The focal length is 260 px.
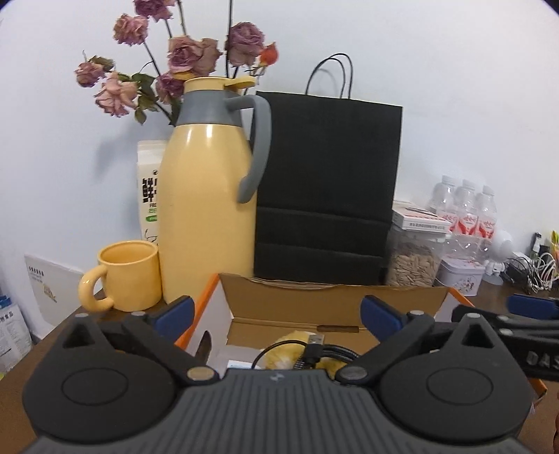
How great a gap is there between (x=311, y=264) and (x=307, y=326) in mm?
142

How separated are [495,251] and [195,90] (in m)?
0.696

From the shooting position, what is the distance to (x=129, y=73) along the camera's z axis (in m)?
0.483

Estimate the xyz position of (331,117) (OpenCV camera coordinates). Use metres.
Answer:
(0.088, -0.190, 0.393)

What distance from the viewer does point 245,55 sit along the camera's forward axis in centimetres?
30.8

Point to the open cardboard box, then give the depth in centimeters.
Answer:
(335, 297), 31.4 centimeters

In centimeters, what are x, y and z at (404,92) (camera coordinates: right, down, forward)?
(26.8, -30.1, 45.0)

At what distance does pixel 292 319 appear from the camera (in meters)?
0.328

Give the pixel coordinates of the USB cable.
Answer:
(316, 348)

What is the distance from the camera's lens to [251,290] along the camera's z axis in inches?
12.37

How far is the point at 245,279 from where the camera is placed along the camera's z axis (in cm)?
31.0

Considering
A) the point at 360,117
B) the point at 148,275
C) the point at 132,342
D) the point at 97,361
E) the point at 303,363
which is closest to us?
the point at 97,361

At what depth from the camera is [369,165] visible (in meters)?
0.398

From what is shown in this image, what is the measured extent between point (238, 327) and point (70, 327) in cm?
26.3

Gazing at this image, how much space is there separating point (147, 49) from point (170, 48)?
30.4 cm

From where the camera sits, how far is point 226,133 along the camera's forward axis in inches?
11.45

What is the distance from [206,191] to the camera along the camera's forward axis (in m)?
0.289

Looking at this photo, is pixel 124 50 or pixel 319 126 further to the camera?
pixel 124 50

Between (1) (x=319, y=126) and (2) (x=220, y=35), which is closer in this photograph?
(1) (x=319, y=126)
